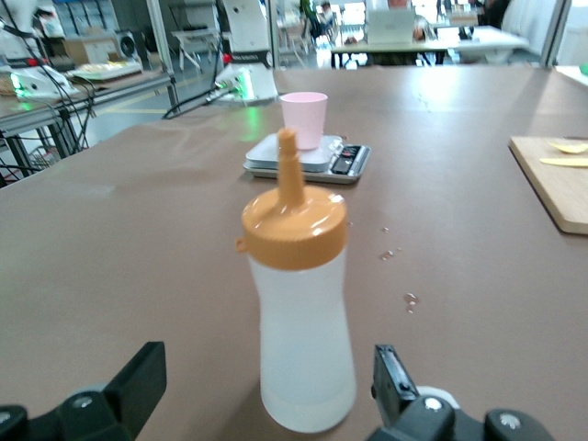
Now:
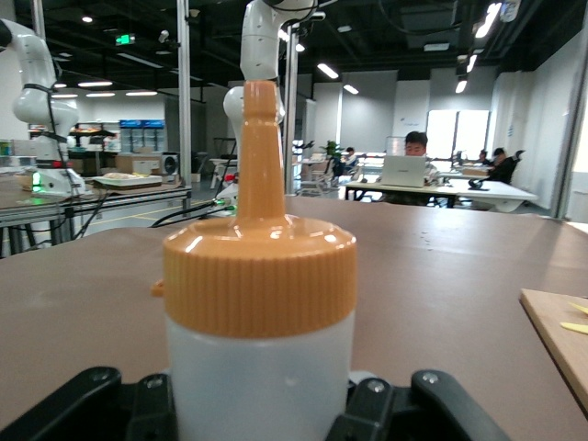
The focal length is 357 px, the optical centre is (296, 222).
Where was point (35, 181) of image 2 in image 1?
[15, 84]
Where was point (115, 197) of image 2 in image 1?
[103, 92]
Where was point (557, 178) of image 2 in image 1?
[552, 20]
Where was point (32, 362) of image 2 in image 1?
[149, 234]
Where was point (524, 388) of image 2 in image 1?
[510, 207]
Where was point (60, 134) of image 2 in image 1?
[22, 27]
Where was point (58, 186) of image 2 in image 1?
[42, 87]
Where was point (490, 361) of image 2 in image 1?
[486, 193]
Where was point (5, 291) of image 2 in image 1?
[81, 190]
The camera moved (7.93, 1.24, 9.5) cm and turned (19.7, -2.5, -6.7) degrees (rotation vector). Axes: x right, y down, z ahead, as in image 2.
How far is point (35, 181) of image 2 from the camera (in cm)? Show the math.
Same point in image 1: (15, 84)
Lens distortion: small
With the camera's turn undone = (15, 84) rotated by (-19.7, 2.5, 6.7) degrees = (69, 188)
Parallax in x = 69 - 35 = 34 px
Pixels from centre = 69 - 296 = -227 px
Depth = (focal length * move right - pixels from centre * move ahead) / parallax = (357 * 7.93 - (-227) * 9.5) / 34 = (2831.01 - (-2156.5)) / 34 = 4987.51 / 34 = 146.7 cm
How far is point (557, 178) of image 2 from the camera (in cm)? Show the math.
Same point in image 1: (552, 20)
Lens distortion: small
With the camera's turn undone = (552, 20) rotated by (-19.7, 2.5, 6.7) degrees = (560, 185)
Parallax in y = 185 - 178 = 7 px, too small to triangulate
Depth ≈ 134.6 cm
